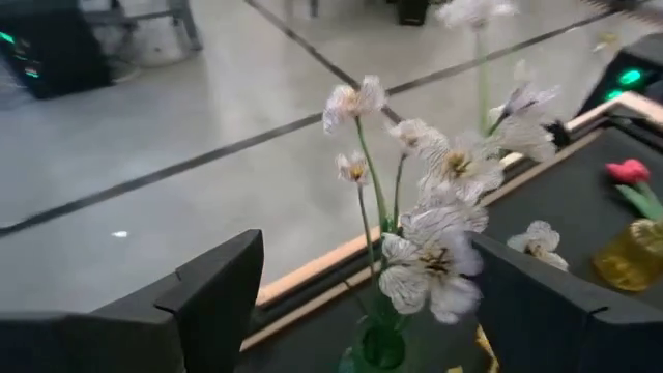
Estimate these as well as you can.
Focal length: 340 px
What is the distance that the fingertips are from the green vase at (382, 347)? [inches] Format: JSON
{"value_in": 7.6}
